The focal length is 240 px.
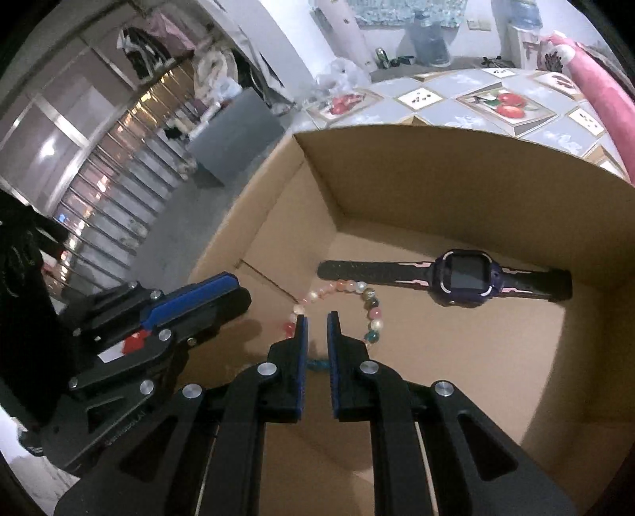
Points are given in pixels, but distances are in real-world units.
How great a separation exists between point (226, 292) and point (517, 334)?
7.83 inches

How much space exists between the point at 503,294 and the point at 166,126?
8.668ft

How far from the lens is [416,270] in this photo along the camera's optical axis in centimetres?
18.6

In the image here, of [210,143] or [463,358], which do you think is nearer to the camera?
[463,358]

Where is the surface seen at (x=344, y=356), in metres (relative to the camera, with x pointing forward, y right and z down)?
(0.087, 0.011, 0.035)

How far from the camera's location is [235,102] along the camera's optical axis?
114.6cm

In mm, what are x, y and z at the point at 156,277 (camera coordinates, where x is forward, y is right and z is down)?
(1454, -1121, 110)

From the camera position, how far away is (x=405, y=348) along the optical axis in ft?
0.557

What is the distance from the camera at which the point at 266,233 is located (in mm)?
183

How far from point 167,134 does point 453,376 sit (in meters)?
2.156

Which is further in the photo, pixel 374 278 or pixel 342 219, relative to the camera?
pixel 342 219

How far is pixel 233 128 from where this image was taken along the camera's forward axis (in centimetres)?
123.7

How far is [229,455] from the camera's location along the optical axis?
43 mm

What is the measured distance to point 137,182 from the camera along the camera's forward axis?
68.41 inches

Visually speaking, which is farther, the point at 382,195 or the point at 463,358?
the point at 382,195

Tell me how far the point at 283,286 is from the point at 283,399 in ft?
0.469

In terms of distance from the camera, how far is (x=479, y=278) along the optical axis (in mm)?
152

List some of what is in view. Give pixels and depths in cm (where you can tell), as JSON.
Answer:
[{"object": "dark smartwatch", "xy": [464, 278], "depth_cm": 15.8}, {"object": "beaded bracelet", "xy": [367, 302]}, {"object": "open cardboard box", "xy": [457, 171], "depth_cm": 12.7}]
